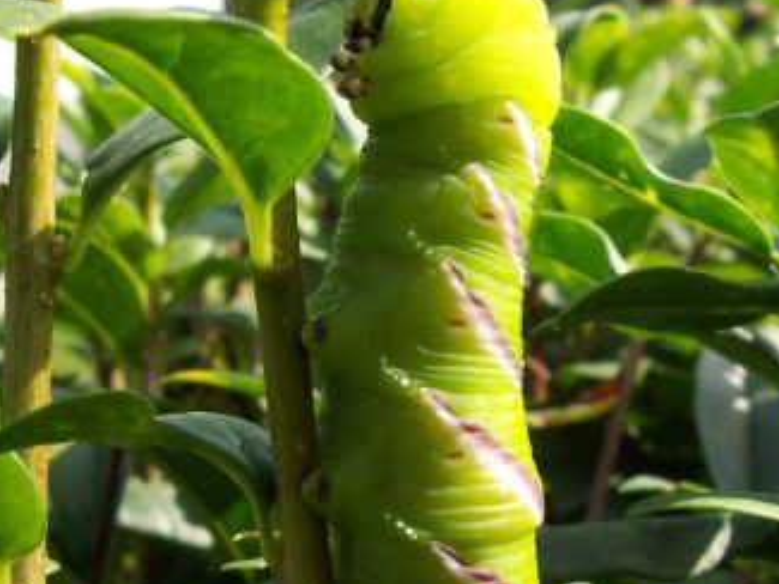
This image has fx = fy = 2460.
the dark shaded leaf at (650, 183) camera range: 239 mm
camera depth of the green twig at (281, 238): 200 mm
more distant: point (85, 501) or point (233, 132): point (85, 501)
